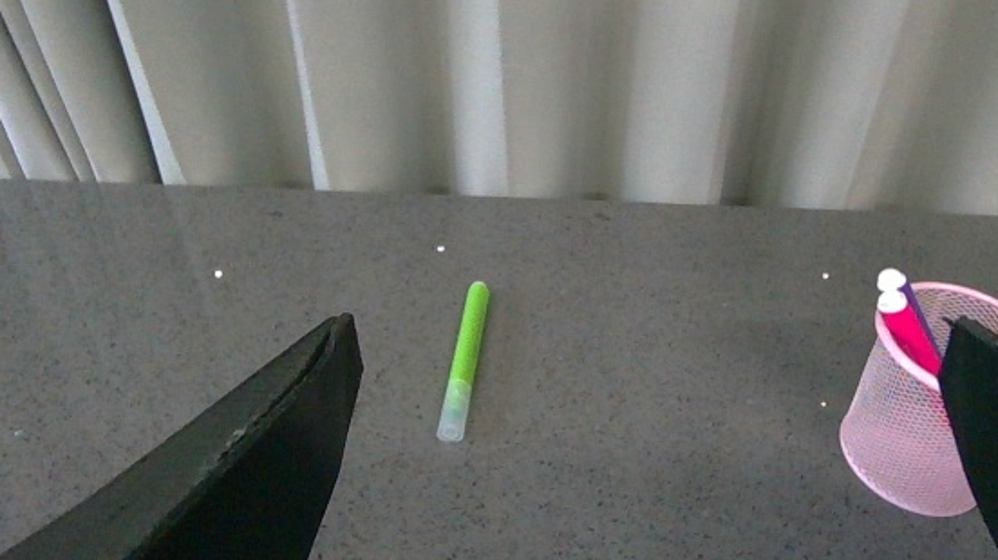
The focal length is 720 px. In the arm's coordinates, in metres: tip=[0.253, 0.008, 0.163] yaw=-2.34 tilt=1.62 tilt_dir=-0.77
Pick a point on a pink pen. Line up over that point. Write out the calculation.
Pink pen: at (901, 320)
Where the gripper would land: below the image
Error right in the image ~ 0.167 m
Error up in the image ~ 0.224 m
Image right, in the arm's axes = (cos(yaw), sin(yaw)) = (cos(-2.34), sin(-2.34)) = (-0.696, -0.718)
Image up, in the arm's axes = (-sin(yaw), cos(yaw)) = (0.718, -0.696)
Move = error right * image right + error up * image up = 0.167 * (-0.696, -0.718) + 0.224 * (0.718, -0.696) = (0.045, -0.276) m
Target = tip + move = (0.253, 0.008) + (0.045, -0.276) = (0.298, -0.268) m
Distance to move = sqrt(0.045**2 + (-0.276)**2) = 0.280 m
Already lined up (within 0.02 m)? 0.280 >= 0.02, so no
